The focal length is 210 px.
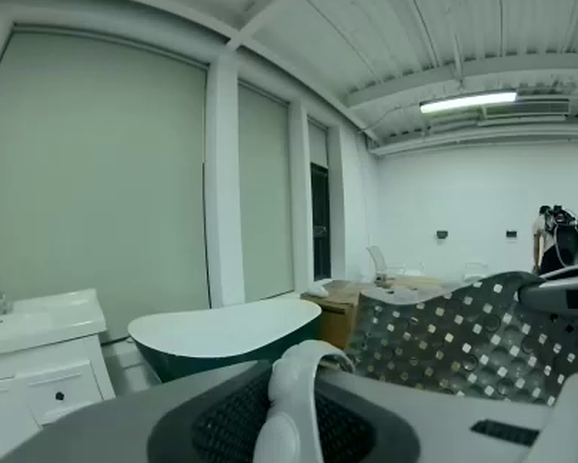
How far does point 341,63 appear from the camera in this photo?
2.181 meters

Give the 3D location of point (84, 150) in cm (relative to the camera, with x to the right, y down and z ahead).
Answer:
(-120.9, -52.8, 97.1)

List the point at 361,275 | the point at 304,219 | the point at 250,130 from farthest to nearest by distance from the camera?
the point at 361,275 → the point at 304,219 → the point at 250,130

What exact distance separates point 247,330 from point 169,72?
211.7 centimetres

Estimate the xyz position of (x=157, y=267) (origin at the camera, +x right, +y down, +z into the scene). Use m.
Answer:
(-0.892, 0.233, 1.306)

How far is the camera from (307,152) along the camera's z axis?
7.782 ft

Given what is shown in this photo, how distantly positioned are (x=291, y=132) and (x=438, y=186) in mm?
2909

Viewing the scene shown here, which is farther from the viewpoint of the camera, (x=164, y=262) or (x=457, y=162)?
(x=457, y=162)

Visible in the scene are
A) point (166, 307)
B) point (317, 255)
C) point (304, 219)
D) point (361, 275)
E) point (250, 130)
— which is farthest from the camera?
point (361, 275)

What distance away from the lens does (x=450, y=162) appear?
134.27 inches

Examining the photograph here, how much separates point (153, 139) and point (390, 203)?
3975 mm

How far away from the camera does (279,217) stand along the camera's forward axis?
223.8cm

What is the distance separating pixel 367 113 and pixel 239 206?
286.6cm

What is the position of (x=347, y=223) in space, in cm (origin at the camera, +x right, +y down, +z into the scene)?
(82.6, -11.8, 302.8)

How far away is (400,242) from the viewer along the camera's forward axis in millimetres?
3905

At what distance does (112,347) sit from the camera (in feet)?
3.139

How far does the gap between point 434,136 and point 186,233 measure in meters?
4.088

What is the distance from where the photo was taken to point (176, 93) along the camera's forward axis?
1435mm

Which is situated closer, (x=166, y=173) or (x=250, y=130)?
(x=166, y=173)

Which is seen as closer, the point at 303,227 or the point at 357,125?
the point at 303,227

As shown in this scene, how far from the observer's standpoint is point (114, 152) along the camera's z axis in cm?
111.7

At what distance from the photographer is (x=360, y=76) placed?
2.413 m

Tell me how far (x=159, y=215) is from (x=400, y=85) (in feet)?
9.975
